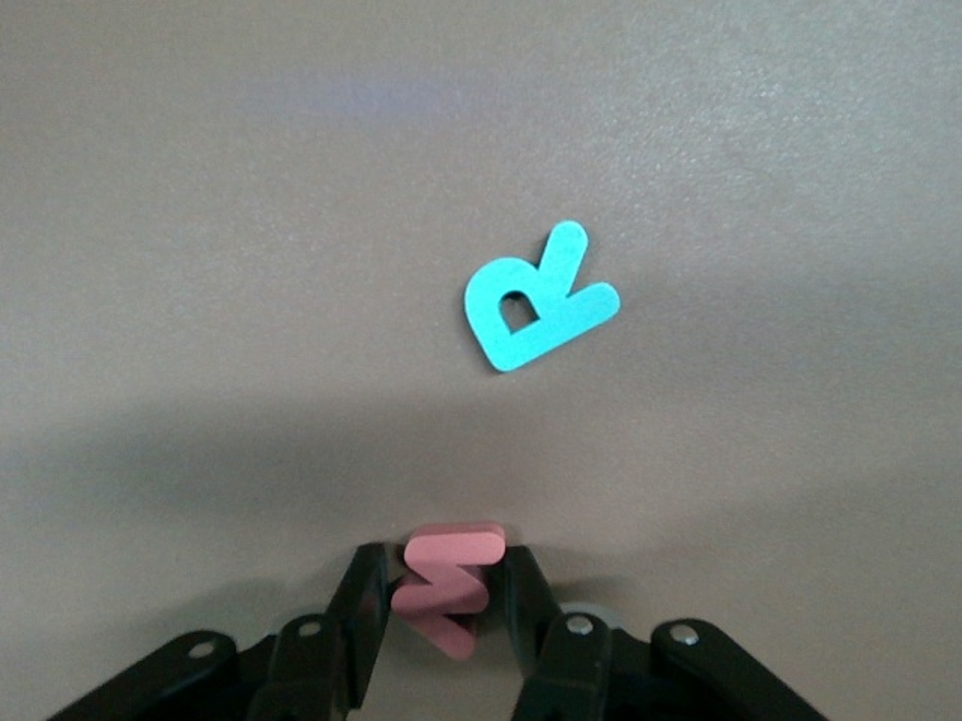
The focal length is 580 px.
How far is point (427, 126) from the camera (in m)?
0.141
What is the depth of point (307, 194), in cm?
14.5
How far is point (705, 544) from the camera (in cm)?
15.2
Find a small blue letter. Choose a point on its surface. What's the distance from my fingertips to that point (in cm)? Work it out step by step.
Where the fingertips would meet: pixel (445, 574), depth: about 16.4 cm
Small blue letter: pixel (568, 314), depth: about 13.8 cm
Forward = object depth - fingertip depth = 13.8 - 16.4 = -2.6 cm
Right of the fingertips: about 3.1 cm
Down from the fingertips: about -7.1 cm
Total distance = sqrt(forward^2 + right^2 + down^2) = sqrt((-2.6)^2 + 3.1^2 + (-7.1)^2) = 8.2 cm
